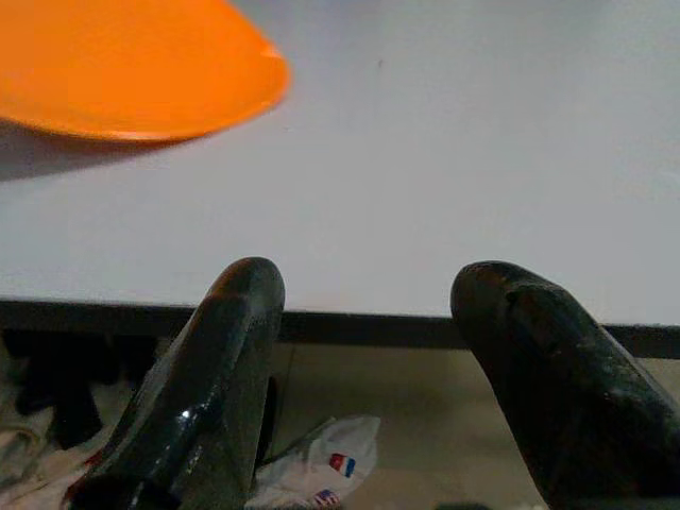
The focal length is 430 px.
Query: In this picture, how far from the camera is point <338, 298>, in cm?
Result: 14 cm
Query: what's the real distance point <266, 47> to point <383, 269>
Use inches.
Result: 9 in
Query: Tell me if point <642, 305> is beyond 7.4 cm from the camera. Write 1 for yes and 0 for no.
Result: 1
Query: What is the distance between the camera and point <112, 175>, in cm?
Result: 20 cm
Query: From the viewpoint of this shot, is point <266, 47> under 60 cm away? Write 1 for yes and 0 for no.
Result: 1
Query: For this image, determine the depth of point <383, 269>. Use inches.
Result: 6 in
